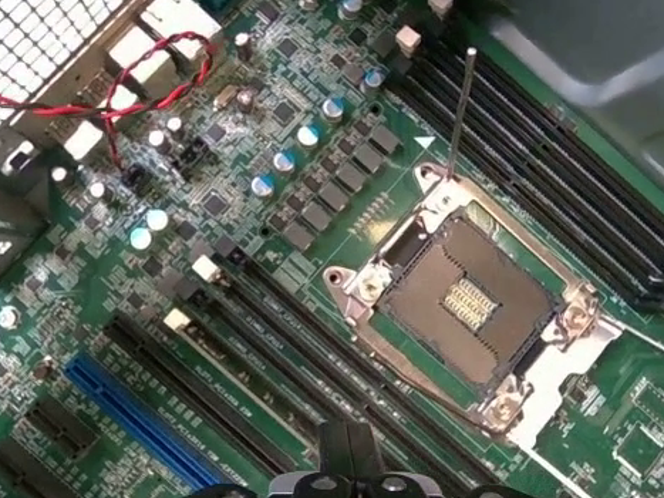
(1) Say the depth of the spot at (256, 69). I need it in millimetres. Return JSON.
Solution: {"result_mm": 222}
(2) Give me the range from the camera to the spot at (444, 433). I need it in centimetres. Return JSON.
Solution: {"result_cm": 22.0}
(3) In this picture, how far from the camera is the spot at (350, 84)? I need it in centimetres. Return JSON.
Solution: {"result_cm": 22.6}
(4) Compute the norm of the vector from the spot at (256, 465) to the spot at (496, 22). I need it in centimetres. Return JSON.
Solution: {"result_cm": 20.1}
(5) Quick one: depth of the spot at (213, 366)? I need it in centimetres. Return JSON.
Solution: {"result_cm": 21.4}
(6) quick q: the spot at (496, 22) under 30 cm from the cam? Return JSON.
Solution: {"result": true}
